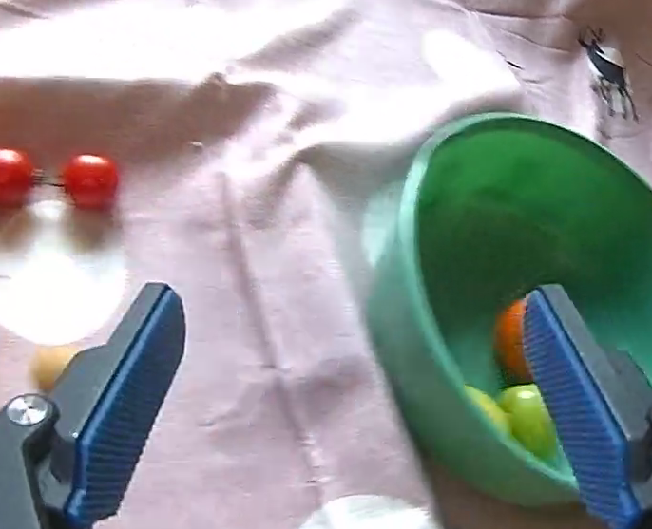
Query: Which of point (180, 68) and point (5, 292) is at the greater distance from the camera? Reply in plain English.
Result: Point (180, 68), it's more distant.
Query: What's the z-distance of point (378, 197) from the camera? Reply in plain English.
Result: It's roughly 31.6 centimeters from the lens.
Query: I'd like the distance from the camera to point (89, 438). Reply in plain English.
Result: 7.8 centimeters or so.
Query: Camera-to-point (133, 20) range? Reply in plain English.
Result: It's 31.8 centimeters away.
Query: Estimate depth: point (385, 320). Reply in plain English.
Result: Approximately 23.9 centimeters.
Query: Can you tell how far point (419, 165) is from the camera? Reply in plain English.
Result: Maybe 24.1 centimeters.
